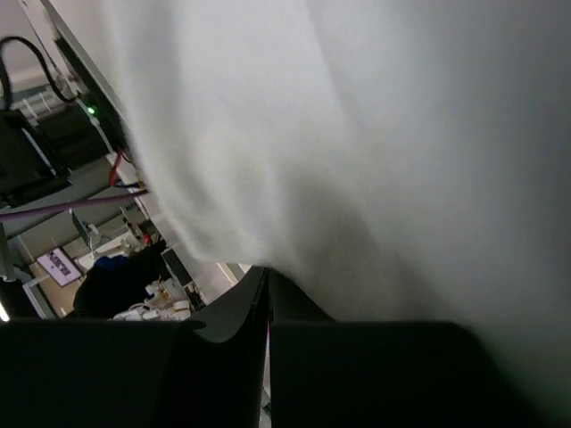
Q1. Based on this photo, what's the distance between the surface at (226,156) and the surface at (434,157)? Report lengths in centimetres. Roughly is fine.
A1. Roughly 7 cm.

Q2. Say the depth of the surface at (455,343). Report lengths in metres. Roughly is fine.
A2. Approximately 0.03 m.

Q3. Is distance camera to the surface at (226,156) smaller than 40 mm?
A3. No.

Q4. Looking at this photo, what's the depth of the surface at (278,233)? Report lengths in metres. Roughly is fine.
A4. That's 0.11 m.

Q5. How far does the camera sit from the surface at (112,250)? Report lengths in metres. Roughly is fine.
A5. It's roughly 2.50 m from the lens.

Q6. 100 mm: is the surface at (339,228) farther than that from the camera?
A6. No.

